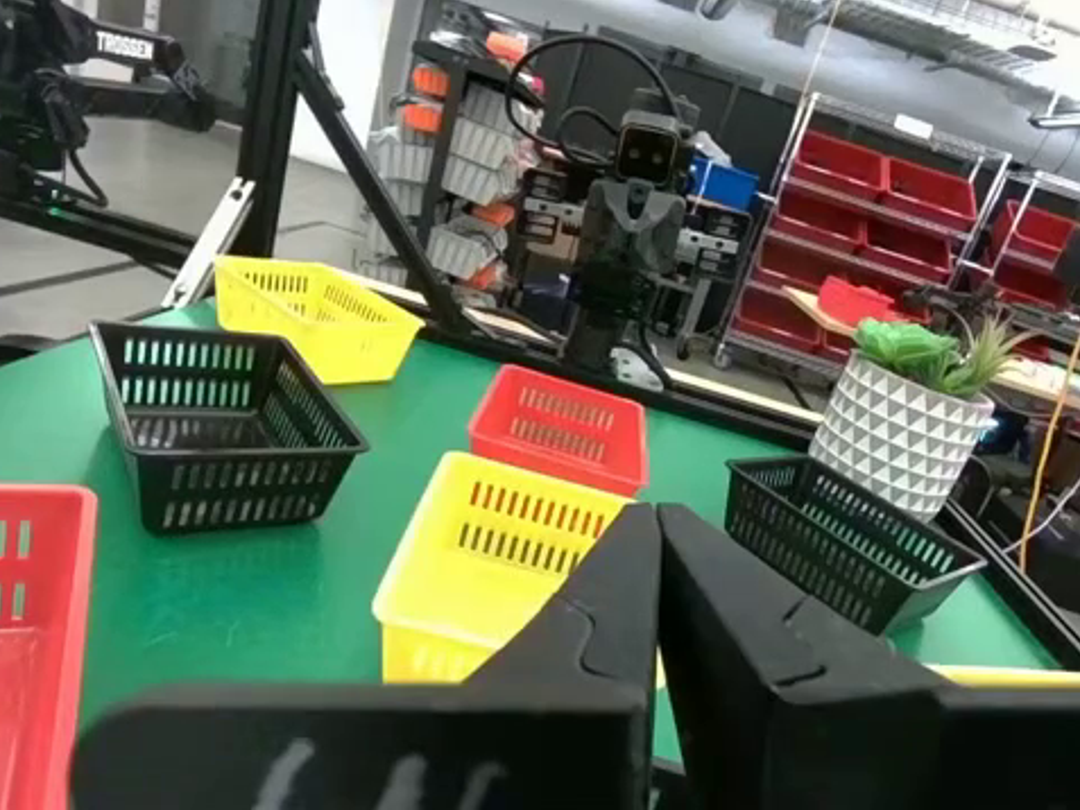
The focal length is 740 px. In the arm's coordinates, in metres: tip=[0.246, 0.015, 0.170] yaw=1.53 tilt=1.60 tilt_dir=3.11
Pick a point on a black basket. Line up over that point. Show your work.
Black basket: at (218, 428)
Where the gripper would land: below the image
Offset right in the image ≈ -0.196 m
Offset up in the image ≈ 0.316 m
Image right, in the arm's axes = (cos(yaw), sin(yaw)) = (cos(1.53), sin(1.53)) = (0.041, 0.999)
Image up, in the arm's axes = (-sin(yaw), cos(yaw)) = (-0.999, 0.041)
Move = offset right × image right + offset up × image up = -0.196 × (0.041, 0.999) + 0.316 × (-0.999, 0.041) = (-0.324, -0.183) m
Goal = tip + move = (0.246, 0.015) + (-0.324, -0.183) = (-0.078, -0.168) m
Length of the move = √((-0.324)² + (-0.183)²) = 0.372 m
Lined up before the move (within 0.02 m)? 0.372 ≥ 0.02, so no
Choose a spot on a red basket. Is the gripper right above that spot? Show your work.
Red basket: at (549, 426)
Where the gripper would land: below the image
Offset right in the image ≈ 0.002 m
Offset up in the image ≈ 0.425 m
Image right, in the arm's axes = (cos(yaw), sin(yaw)) = (cos(1.53), sin(1.53)) = (0.041, 0.999)
Image up, in the arm's axes = (-sin(yaw), cos(yaw)) = (-0.999, 0.041)
Move = offset right × image right + offset up × image up = 0.002 × (0.041, 0.999) + 0.425 × (-0.999, 0.041) = (-0.424, 0.019) m
Goal = tip + move = (0.246, 0.015) + (-0.424, 0.019) = (-0.178, 0.034) m
Length of the move = √((-0.424)² + 0.019²) = 0.424 m
Lined up (within 0.02 m)? 0.424 ≥ 0.02, so no
